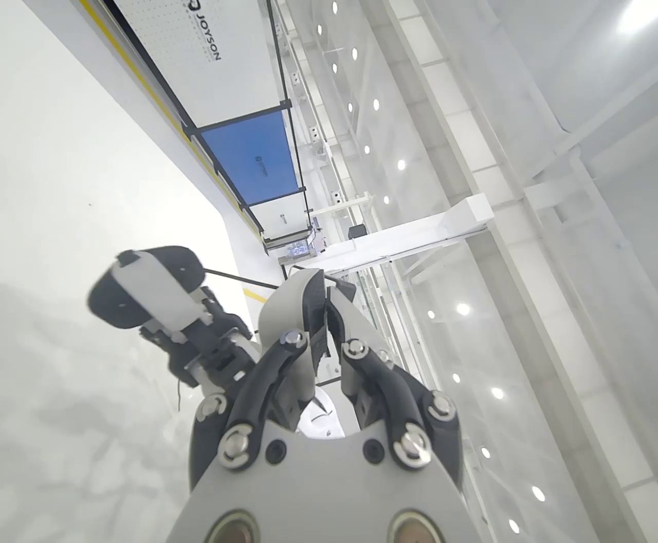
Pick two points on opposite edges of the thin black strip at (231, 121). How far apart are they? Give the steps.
Physical span ≈ 73.1 cm
Endpoints: (198, 132), (291, 103)
Span in pixels = sqrt((291 - 198)^2 + (132 - 103)^2) = 97 px
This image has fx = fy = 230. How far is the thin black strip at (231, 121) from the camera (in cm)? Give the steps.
Depth = focal length * physical span / span in pixels = 230 * 73.1 / 97 = 173.3 cm
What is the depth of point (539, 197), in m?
2.66
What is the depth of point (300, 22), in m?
4.68
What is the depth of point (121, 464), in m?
0.20
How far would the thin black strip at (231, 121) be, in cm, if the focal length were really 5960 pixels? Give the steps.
Depth = focal length * physical span / span in pixels = 5960 * 73.1 / 97 = 4491.5 cm
